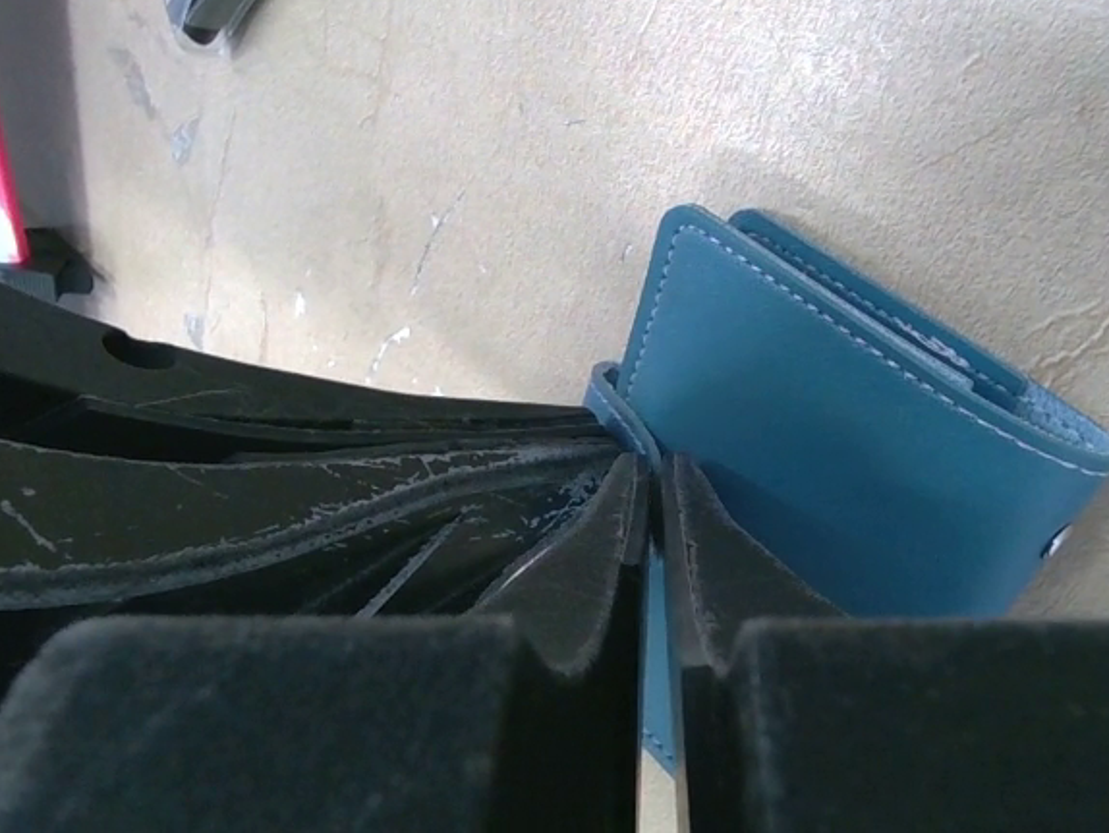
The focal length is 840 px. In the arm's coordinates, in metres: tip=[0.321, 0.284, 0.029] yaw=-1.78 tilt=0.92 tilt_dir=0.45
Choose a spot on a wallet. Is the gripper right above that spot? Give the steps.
Wallet: at (907, 470)
Spot straight below the gripper: (724, 442)
Gap right in the picture: about 0.044 m
Gap up in the picture: about 0.007 m (measured in the arm's xy plane; from this camera angle, the point appears below the landing spot)
Picture right, in the arm's axes = (cos(yaw), sin(yaw)) = (cos(-1.78), sin(-1.78)) = (-0.208, -0.978)
Picture up, in the arm's axes = (-sin(yaw), cos(yaw)) = (0.978, -0.208)
Move = gap right * picture right + gap up * picture up = 0.044 * (-0.208, -0.978) + 0.007 * (0.978, -0.208) = (-0.002, -0.044) m
New position = tip + move = (0.321, 0.284) + (-0.002, -0.044) = (0.319, 0.240) m
Distance to move = sqrt((-0.002)^2 + (-0.044)^2) = 0.044 m
Lined up (within 0.02 m)? 0.044 >= 0.02, so no
